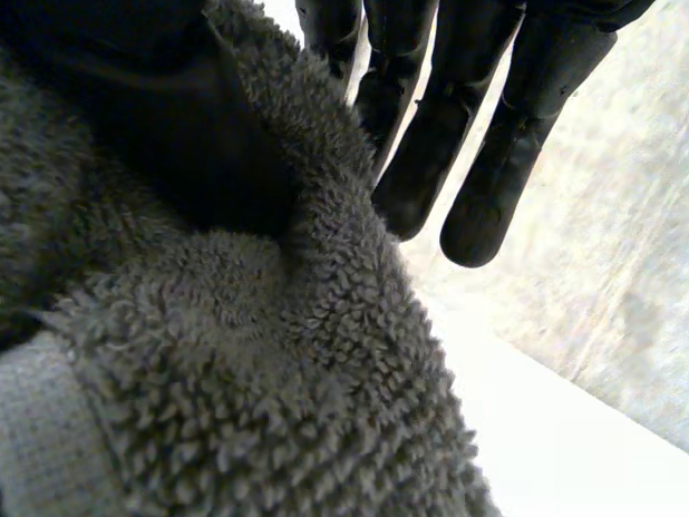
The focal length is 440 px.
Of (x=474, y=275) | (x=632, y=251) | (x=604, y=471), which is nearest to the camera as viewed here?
(x=604, y=471)

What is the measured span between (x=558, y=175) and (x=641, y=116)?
4.03 inches

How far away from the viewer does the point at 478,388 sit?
17.43 inches

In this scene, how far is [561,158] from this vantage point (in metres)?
0.539

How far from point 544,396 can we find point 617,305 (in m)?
0.130

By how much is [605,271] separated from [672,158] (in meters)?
0.133

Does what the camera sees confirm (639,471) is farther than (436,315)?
No

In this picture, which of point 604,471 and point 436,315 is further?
point 436,315

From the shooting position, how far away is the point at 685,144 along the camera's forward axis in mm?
453

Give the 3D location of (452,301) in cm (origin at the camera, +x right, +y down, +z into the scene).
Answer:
(15.3, 6.1, 62.9)

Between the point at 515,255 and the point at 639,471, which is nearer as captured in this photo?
the point at 639,471

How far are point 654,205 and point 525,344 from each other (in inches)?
8.28

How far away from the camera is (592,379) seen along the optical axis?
1.616 feet

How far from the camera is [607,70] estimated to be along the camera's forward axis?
1.677 ft

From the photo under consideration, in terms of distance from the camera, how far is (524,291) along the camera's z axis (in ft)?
1.827

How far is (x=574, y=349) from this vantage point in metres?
0.509

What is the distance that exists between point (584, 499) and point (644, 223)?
29.5 cm

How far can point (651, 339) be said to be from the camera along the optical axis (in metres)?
0.458

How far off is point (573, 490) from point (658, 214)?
11.79 inches

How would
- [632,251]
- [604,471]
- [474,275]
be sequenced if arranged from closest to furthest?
[604,471] → [632,251] → [474,275]

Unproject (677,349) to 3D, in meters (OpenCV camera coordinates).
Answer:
(0.332, 0.091, 0.442)

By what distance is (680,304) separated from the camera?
1.457ft

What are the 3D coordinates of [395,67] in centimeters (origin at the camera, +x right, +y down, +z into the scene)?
(1.6, -6.1, 13.9)
